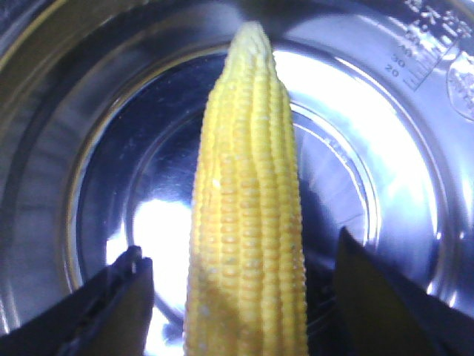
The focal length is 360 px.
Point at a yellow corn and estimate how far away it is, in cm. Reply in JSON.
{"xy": [247, 223], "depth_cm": 14.3}
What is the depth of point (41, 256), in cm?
17.4
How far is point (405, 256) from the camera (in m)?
0.18
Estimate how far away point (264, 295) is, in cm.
13.2
